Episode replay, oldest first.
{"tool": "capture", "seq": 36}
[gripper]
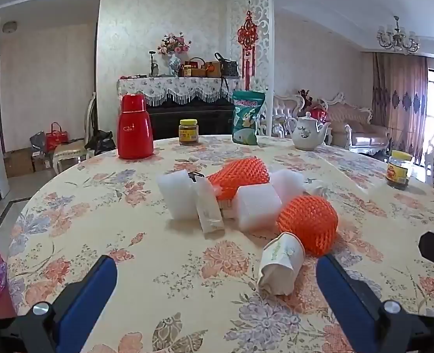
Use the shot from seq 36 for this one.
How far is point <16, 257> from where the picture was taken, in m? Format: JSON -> {"value_m": 0.28}
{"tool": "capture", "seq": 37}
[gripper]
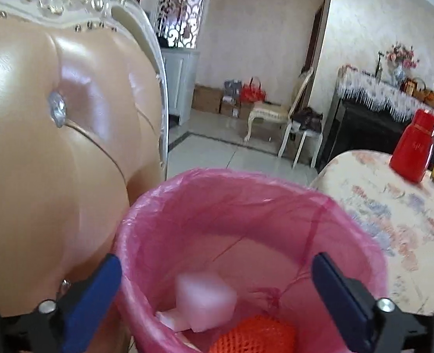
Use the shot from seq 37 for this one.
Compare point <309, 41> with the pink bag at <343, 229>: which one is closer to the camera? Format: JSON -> {"value": "pink bag at <343, 229>"}
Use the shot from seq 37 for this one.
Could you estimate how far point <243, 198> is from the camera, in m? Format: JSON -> {"value_m": 0.29}
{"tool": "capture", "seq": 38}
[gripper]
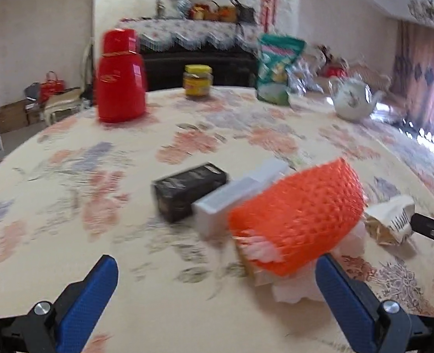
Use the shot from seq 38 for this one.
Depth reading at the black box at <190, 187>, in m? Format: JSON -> {"value_m": 0.26}
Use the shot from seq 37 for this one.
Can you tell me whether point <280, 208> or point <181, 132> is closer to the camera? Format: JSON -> {"value": "point <280, 208>"}
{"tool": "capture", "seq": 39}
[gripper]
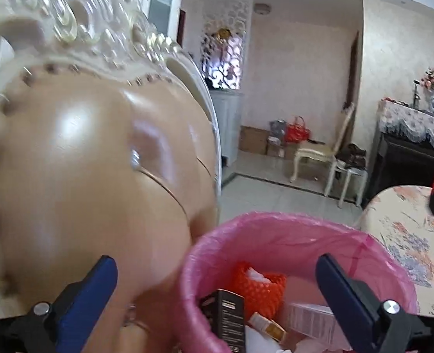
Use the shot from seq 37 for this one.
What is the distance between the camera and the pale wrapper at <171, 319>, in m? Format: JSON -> {"value_m": 0.26}
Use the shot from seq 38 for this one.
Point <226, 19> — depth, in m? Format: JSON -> {"value_m": 2.24}
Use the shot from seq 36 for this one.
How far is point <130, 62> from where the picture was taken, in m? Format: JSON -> {"value_m": 2.57}
